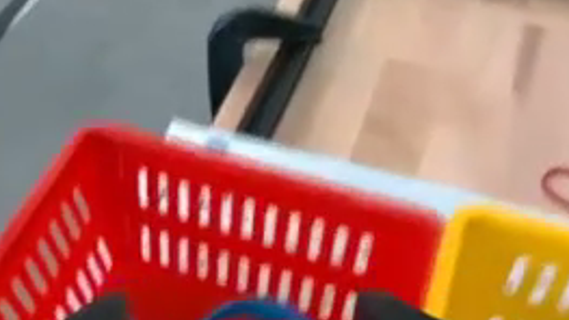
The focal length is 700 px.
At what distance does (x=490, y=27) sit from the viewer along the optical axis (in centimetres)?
56.2

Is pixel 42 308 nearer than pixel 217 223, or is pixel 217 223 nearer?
pixel 42 308

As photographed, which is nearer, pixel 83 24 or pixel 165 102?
pixel 165 102

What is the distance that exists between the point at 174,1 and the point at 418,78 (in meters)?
1.650

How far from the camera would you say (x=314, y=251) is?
0.718 ft

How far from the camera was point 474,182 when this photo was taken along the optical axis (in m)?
0.457

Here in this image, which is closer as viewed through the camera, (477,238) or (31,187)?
(477,238)

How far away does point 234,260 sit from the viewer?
0.229 m

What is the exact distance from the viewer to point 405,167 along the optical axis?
466mm

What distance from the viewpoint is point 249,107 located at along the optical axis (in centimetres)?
48.8

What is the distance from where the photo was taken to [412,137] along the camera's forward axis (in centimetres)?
48.3

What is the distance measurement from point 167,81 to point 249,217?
1.652 m

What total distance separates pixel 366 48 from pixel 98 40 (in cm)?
153.5

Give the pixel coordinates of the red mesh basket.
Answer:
(133, 200)

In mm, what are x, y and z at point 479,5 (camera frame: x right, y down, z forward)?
(148, -119, 579)

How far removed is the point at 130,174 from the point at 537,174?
319mm

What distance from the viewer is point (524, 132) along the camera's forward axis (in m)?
0.486

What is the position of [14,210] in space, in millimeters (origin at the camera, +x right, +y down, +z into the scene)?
(-619, 116, 1526)
